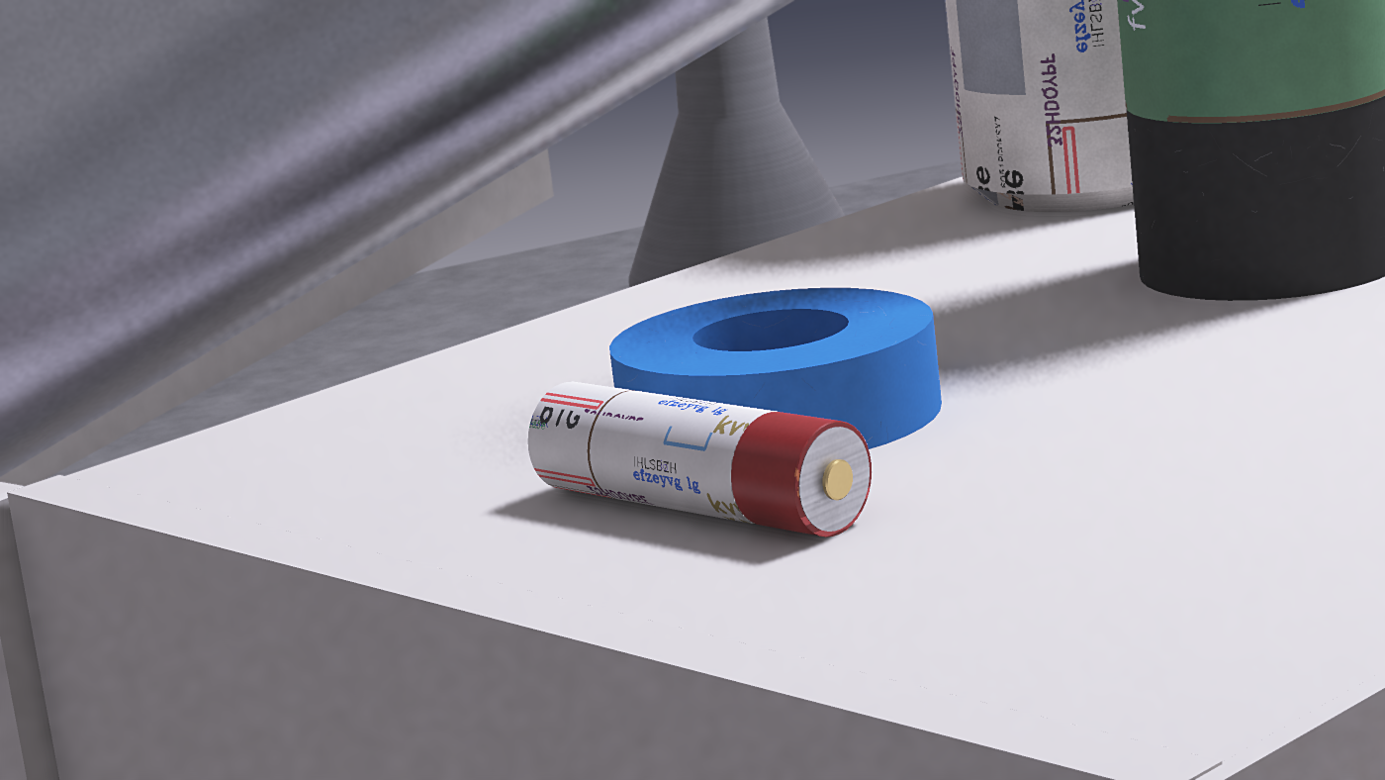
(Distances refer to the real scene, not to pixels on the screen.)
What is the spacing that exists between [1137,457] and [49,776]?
246 mm

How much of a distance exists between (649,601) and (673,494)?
41mm

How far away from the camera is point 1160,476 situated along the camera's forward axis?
1.863 feet

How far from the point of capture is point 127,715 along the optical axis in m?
0.635

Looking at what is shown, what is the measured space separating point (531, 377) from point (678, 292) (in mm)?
73

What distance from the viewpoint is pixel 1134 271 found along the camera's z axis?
718mm

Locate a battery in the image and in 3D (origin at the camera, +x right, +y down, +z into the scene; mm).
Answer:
[702,457], at (2, 12, 562)

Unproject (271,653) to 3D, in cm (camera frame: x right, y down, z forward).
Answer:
(-8.0, 5.0, 58.8)

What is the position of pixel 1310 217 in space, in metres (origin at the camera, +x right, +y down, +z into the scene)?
(0.135, -0.038, 0.674)

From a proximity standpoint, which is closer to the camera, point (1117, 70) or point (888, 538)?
point (888, 538)

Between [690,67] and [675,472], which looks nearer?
[675,472]

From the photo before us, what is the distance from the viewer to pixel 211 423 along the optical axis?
4.533 m

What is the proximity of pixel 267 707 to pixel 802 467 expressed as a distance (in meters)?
0.121

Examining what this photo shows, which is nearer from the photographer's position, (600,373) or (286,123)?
(286,123)

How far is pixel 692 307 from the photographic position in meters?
0.655

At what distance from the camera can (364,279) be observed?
5180 mm

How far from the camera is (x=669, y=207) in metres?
0.958

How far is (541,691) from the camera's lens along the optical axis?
529mm
